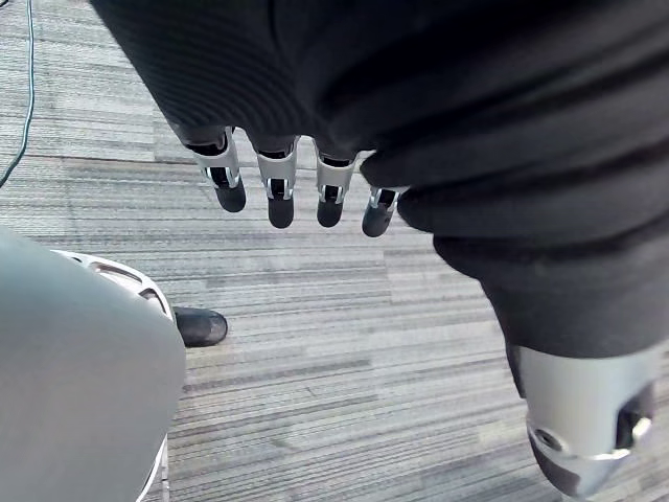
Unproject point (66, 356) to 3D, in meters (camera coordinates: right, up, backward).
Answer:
(-0.107, -0.037, -0.122)

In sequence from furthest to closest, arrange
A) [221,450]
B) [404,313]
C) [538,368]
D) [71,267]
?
[404,313]
[221,450]
[71,267]
[538,368]

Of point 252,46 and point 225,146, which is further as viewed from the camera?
point 225,146

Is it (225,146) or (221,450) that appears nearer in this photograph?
(225,146)

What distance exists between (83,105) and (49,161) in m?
0.11

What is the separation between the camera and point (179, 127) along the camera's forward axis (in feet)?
0.34

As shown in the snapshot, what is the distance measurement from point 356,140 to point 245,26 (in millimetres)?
30

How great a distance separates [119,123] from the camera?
534 millimetres

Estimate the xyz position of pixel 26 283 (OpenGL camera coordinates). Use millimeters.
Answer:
(-115, -8, -114)

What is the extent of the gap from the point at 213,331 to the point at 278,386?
0.533ft

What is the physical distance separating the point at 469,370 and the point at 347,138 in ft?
2.46

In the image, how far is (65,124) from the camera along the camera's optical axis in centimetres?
51.0

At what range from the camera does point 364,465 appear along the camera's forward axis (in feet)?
1.98

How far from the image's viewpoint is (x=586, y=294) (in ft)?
0.20

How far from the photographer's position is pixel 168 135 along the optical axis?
0.56 m

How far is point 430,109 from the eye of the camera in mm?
51

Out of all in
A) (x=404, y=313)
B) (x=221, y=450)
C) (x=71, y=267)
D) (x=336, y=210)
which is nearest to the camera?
(x=71, y=267)

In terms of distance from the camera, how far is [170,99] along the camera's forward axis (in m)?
0.09

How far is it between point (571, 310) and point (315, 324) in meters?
0.56

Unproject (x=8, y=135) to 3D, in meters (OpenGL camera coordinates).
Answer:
(-0.520, 0.195, -0.483)

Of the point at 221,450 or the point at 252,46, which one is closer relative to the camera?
the point at 252,46

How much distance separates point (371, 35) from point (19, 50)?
2.463 feet

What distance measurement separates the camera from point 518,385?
0.09 metres
